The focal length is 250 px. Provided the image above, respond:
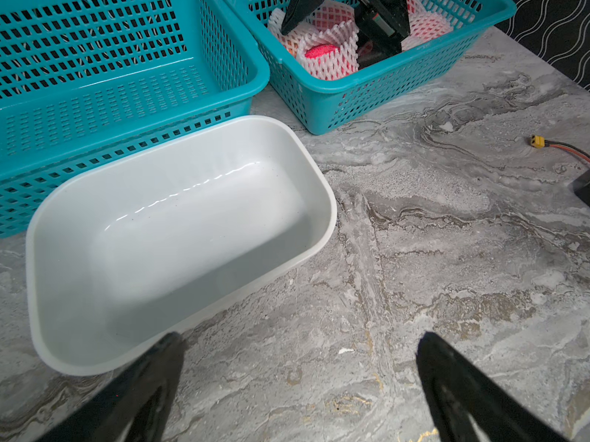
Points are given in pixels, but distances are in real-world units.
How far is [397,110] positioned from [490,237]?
0.687 feet

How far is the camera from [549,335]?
9.77 inches

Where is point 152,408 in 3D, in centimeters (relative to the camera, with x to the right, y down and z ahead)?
(-4.6, 5.7, 8.6)

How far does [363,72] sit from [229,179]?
0.623 feet

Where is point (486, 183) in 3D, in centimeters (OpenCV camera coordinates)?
(25.5, -4.8, 32.2)

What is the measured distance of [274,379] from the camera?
0.749 ft

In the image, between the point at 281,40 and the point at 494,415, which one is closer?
the point at 494,415

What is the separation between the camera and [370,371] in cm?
23.2

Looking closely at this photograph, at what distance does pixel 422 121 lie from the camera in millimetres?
364

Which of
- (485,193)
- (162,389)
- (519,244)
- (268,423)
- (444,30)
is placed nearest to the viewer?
(162,389)

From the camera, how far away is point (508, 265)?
27.7 cm

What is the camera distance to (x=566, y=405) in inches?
8.86

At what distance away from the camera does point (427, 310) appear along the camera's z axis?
0.26 m

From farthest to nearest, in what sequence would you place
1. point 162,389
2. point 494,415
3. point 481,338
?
point 481,338 → point 162,389 → point 494,415

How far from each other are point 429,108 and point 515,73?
207 millimetres

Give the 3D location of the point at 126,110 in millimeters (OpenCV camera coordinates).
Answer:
(-235, -146, 350)

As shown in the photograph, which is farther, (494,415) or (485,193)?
(485,193)

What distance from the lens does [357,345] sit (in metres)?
0.24

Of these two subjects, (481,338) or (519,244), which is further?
(519,244)

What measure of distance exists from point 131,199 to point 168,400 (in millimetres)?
230

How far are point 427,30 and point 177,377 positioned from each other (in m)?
0.46

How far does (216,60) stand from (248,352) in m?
0.34

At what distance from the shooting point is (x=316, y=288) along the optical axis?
261mm
